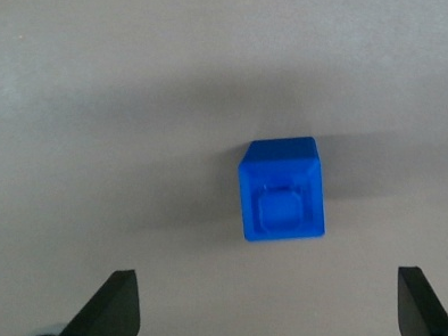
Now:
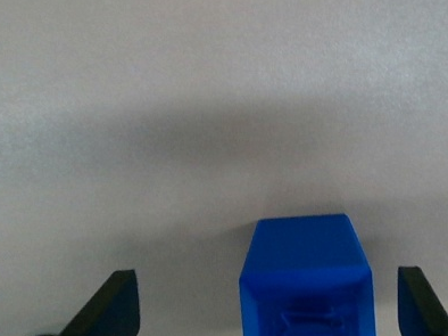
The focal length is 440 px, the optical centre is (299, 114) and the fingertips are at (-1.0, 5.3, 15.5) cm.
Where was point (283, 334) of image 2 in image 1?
[264, 193]
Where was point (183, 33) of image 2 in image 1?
[195, 8]
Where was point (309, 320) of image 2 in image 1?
[281, 189]
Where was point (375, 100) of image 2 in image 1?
[333, 56]
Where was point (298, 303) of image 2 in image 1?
[274, 180]
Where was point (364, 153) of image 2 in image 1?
[325, 93]
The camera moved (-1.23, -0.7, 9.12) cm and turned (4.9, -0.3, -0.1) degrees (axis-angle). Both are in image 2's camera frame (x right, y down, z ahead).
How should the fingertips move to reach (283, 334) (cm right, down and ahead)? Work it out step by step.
In image 1: (264, 193)
Lens distortion: small
Corrected for the turn = (264, 193) rotated by (-4.9, 0.3, 0.1) degrees = (265, 232)
Disparity in y = 232 − 334 = -102 px
Pixels from centre = 232 − 114 = 118 px
Depth = (focal length × move down − pixels from centre × move ahead) / disparity = (440 × (-0.7) − 118 × 9.12) / (-102) = (-308 − 1076.16) / (-102) = -1384.16 / (-102) = 13.6 cm
Right of the camera = (x − centre x) × depth / focal length = (283 − 299) × 13.6 / 440 = -0.5 cm
Down from the camera = (y − centre y) × depth / focal length = (334 − 114) × 13.6 / 440 = 6.8 cm
Offset = (right, down, depth) − fingertips = (-0.5, 6.8, 13.6) − (-1.0, 5.3, 15.5) = (0.5, 1.5, -1.9) cm
Would closing now pinch that exact spot? maybe
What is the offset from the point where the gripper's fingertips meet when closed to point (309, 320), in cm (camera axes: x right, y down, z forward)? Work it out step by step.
In image 1: (281, 189)
Lens distortion: small
Corrected for the turn = (281, 189) rotated by (-4.9, 0.3, 0.1) degrees = (283, 228)
Disparity in y = 228 − 320 = -92 px
Pixels from centre = 228 − 114 = 114 px
Depth = (focal length × move down − pixels from centre × move ahead) / disparity = (440 × (-0.7) − 114 × 9.12) / (-92) = (-308 − 1039.68) / (-92) = -1347.68 / (-92) = 14.6 cm
Right of the camera = (x − centre x) × depth / focal length = (309 − 299) × 14.6 / 440 = 0.3 cm
Down from the camera = (y − centre y) × depth / focal length = (320 − 114) × 14.6 / 440 = 6.8 cm
Offset = (right, down, depth) − fingertips = (0.3, 6.8, 14.6) − (-1.0, 5.3, 15.5) = (1.3, 1.5, -0.9) cm
Would closing now pinch that exact spot? maybe
